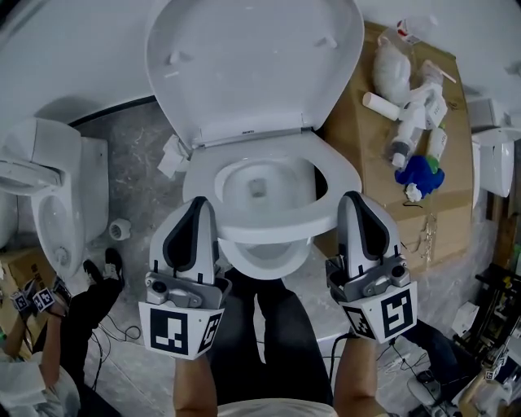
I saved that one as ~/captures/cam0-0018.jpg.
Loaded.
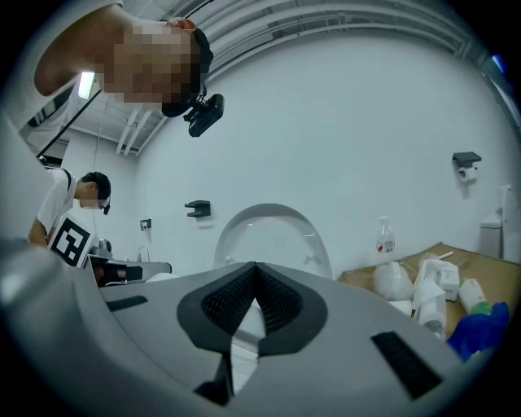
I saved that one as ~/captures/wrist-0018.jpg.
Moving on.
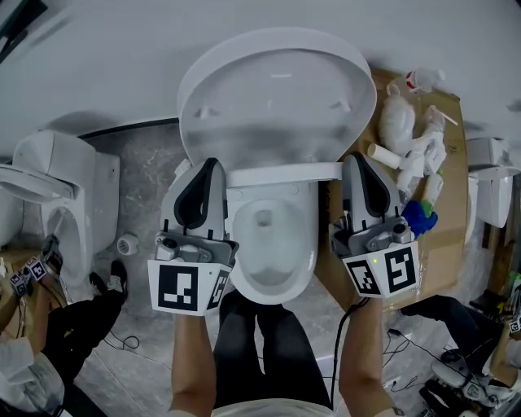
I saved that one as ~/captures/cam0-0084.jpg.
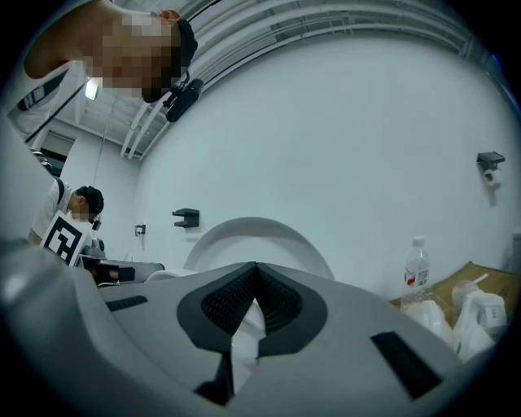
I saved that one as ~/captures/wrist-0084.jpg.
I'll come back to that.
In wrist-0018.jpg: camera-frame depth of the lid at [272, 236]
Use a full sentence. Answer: The distance from the camera to the lid at [272, 236] is 36.5 centimeters.
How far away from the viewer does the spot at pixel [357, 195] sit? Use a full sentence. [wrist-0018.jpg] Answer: From the look of it, the spot at pixel [357, 195] is 45.0 centimeters from the camera.
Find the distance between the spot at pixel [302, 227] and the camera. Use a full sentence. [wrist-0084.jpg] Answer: The range from the camera to the spot at pixel [302, 227] is 41.6 centimeters.
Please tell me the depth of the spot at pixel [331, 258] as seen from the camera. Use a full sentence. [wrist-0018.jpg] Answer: The spot at pixel [331, 258] appears at a camera distance of 46.7 centimeters.
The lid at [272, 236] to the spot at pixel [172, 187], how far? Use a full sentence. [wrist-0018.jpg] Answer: The actual distance between the lid at [272, 236] and the spot at pixel [172, 187] is close to 115.0 centimeters.
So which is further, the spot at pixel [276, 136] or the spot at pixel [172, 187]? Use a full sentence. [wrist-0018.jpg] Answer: Between the spot at pixel [276, 136] and the spot at pixel [172, 187], the one lying at greater depth is the spot at pixel [172, 187].
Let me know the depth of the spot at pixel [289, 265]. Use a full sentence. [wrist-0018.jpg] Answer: The camera depth at the spot at pixel [289, 265] is 32.2 centimeters.
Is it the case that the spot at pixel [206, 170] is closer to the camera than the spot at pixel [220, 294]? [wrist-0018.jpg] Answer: No.
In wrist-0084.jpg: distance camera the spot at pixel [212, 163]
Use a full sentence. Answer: From where the picture was taken, the spot at pixel [212, 163] is about 72.0 centimeters away.
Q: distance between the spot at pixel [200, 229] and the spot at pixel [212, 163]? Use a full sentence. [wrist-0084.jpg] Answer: The spot at pixel [200, 229] and the spot at pixel [212, 163] sit about 40.8 centimeters from each other.
